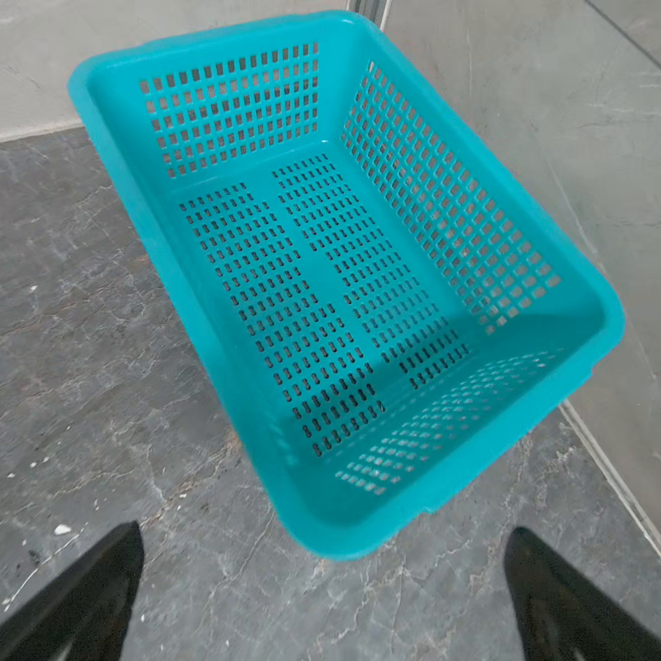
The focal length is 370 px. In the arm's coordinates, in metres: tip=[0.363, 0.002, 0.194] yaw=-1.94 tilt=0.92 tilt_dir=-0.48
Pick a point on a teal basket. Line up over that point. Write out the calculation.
Teal basket: pixel (213, 342)
Spot straight below the gripper: (296, 533)
Error right in the image ≈ -0.046 m
Error up in the image ≈ 0.084 m
Image right, in the arm's axes = (cos(yaw), sin(yaw)) = (cos(-1.94), sin(-1.94)) = (-0.361, -0.933)
Image up, in the arm's axes = (-sin(yaw), cos(yaw)) = (0.933, -0.361)
Move = error right × image right + error up × image up = -0.046 × (-0.361, -0.933) + 0.084 × (0.933, -0.361) = (0.095, 0.013) m
New position = tip + move = (0.363, 0.002) + (0.095, 0.013) = (0.458, 0.015) m
Length of the move = √(0.095² + 0.013²) = 0.096 m
Lined up before moving (within 0.02 m)? 0.096 ≥ 0.02, so no
